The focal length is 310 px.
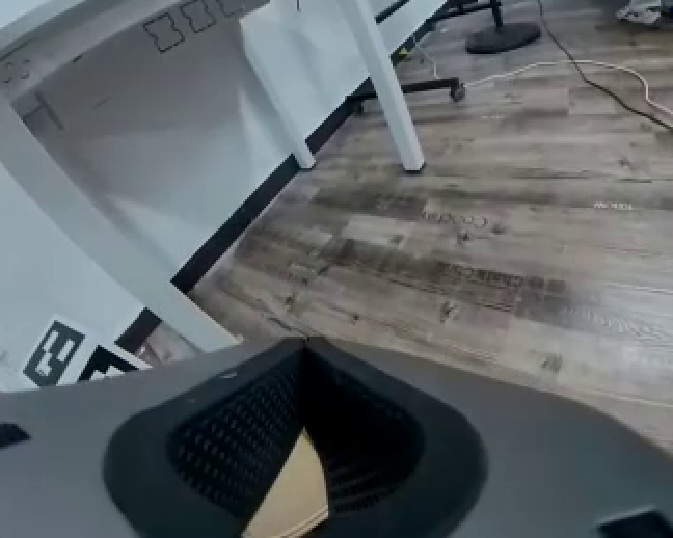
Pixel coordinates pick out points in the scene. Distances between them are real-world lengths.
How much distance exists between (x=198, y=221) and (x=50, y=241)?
0.485 m

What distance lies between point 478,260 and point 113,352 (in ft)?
2.268

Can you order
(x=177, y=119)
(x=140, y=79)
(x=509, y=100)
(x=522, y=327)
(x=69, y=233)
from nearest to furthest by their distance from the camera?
(x=69, y=233) < (x=522, y=327) < (x=140, y=79) < (x=177, y=119) < (x=509, y=100)

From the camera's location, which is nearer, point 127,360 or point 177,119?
point 127,360

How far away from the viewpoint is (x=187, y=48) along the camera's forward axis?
808 mm

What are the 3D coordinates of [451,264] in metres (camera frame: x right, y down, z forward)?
(0.265, -0.003, 0.722)

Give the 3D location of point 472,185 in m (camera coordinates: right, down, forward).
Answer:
(0.388, -0.218, 0.836)

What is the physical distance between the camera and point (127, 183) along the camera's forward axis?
0.821 metres

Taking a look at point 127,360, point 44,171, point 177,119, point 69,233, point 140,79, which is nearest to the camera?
point 127,360

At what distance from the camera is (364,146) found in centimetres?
123.1

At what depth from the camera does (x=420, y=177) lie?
0.956 meters

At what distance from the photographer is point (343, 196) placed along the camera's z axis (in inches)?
41.99

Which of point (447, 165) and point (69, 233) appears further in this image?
point (447, 165)

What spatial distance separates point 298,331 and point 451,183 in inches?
23.28

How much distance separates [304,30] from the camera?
3.749ft

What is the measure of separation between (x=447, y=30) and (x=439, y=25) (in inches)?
8.85

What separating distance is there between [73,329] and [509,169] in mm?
976

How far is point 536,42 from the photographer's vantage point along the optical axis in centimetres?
118.1

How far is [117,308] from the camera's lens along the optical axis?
93.6 cm

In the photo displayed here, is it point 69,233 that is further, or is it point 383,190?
point 383,190

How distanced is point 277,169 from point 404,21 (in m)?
1.520

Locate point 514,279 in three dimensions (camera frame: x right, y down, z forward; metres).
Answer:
(0.367, 0.035, 0.631)

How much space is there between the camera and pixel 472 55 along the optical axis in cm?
137.9
